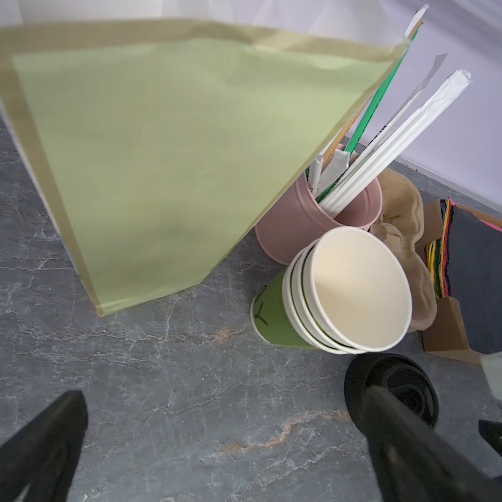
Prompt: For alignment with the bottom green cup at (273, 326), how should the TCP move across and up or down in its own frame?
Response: Shift 2.2 in to the right and 4.0 in down.

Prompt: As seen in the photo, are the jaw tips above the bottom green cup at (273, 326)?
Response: No.

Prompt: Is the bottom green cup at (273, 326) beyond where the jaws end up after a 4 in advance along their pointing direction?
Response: Yes

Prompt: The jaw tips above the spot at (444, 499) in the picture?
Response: Yes.

